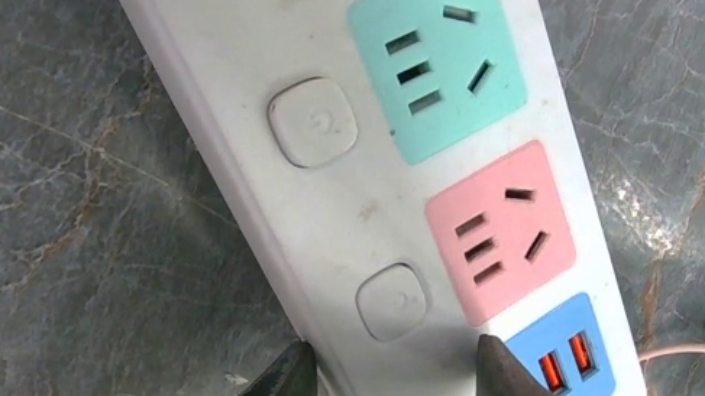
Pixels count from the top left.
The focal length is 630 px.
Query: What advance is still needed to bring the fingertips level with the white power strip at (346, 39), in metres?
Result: 0.028
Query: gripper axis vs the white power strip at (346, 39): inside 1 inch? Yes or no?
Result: No
